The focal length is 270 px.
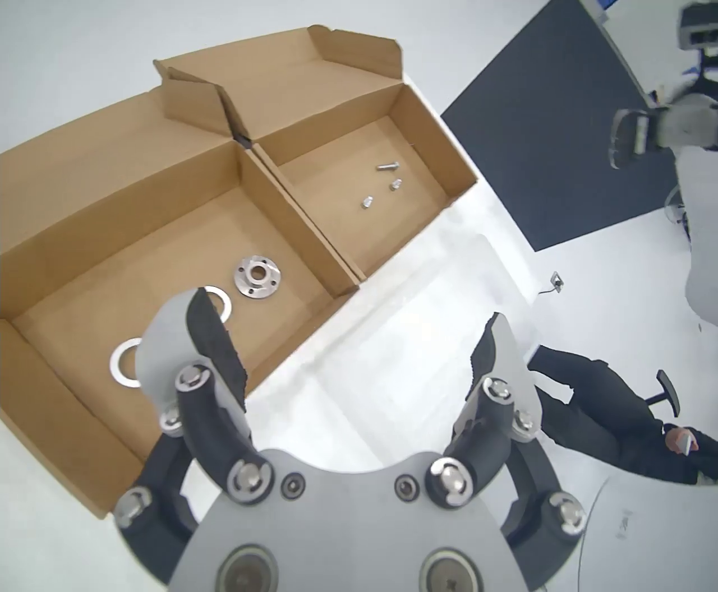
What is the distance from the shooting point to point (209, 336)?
0.10m

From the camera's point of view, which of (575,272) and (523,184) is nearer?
(523,184)

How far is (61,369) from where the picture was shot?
24.7 cm

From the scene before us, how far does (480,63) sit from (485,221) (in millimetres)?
2531

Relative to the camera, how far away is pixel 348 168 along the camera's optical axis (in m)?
0.44

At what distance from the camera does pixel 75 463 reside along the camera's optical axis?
0.650 ft

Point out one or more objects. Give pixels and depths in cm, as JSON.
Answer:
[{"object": "bolt", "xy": [387, 167], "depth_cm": 46.2}, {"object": "flange", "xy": [243, 277], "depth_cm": 33.0}]

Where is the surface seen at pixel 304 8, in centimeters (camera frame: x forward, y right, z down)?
(140.2, -25.7, -164.8)

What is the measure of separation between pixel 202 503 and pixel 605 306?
3.01 meters

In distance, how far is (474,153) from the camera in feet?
3.72

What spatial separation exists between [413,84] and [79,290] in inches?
26.52

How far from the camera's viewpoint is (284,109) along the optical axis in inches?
13.72

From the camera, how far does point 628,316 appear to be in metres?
2.34

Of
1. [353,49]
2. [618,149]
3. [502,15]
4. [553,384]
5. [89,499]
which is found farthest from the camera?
[502,15]

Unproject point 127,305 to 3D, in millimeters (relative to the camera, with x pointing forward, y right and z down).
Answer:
(282, -242, 6)

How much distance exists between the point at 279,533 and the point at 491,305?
548 millimetres

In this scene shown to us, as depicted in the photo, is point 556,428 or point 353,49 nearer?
point 353,49

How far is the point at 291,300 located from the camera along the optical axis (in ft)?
1.17
